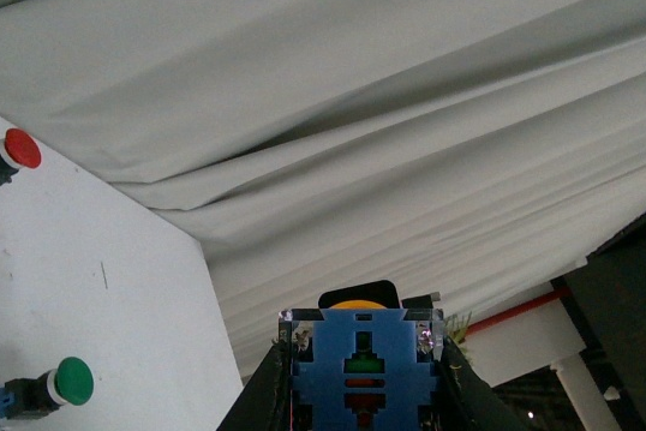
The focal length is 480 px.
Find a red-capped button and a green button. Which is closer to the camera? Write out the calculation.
Red-capped button: at (22, 148), depth ≈ 42.0 cm
Green button: at (73, 373), depth ≈ 36.7 cm
Compare the depths: 36.7 < 42.0
Answer: green button
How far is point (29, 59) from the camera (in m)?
0.45
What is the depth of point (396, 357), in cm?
9.0
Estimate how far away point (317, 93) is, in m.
0.62
